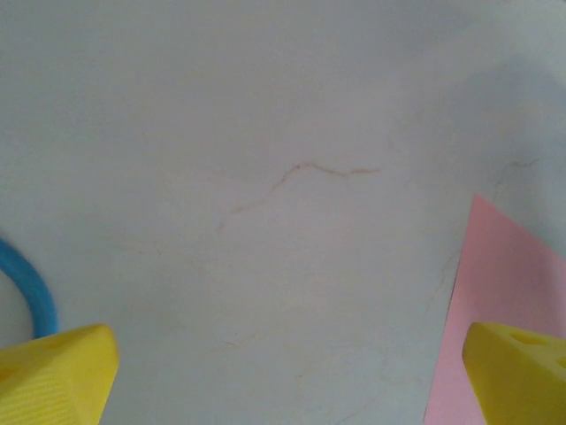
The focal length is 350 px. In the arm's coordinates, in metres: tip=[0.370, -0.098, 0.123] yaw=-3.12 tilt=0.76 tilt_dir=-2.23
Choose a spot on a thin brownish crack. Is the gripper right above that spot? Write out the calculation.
Thin brownish crack: pixel (356, 172)
Where the gripper would land: (187, 300)
Gap right in the picture ≈ 0.115 m
Gap up in the picture ≈ 0.080 m
Picture right, in the arm's axes = (cos(yaw), sin(yaw)) = (cos(-3.12), sin(-3.12)) = (-1.000, -0.022)
Picture up, in the arm's axes = (-sin(yaw), cos(yaw)) = (0.022, -1.000)
Move = gap right * picture right + gap up * picture up = 0.115 * (-1.000, -0.022) + 0.080 * (0.022, -1.000) = (-0.113, -0.083) m
Target = tip + move = (0.370, -0.098) + (-0.113, -0.083) = (0.257, -0.181) m
Distance to move = sqrt((-0.113)^2 + (-0.083)^2) = 0.140 m
Lined up (within 0.02 m)? 0.140 >= 0.02, so no
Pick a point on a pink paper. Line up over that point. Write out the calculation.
Pink paper: pixel (509, 278)
Where the gripper would land: (187, 300)
Gap right in the picture ≈ 0.304 m
Gap up in the picture ≈ -0.003 m
Picture right, in the arm's axes = (cos(yaw), sin(yaw)) = (cos(-3.12), sin(-3.12)) = (-1.000, -0.022)
Picture up, in the arm's axes = (-sin(yaw), cos(yaw)) = (0.022, -1.000)
Move = gap right * picture right + gap up * picture up = 0.304 * (-1.000, -0.022) + (-0.003) * (0.022, -1.000) = (-0.304, -0.004) m
Target = tip + move = (0.370, -0.098) + (-0.304, -0.004) = (0.066, -0.102) m
Distance to move = sqrt((-0.304)^2 + (-0.004)^2) = 0.304 m
Already lined up (within 0.02 m)? 0.304 >= 0.02, so no
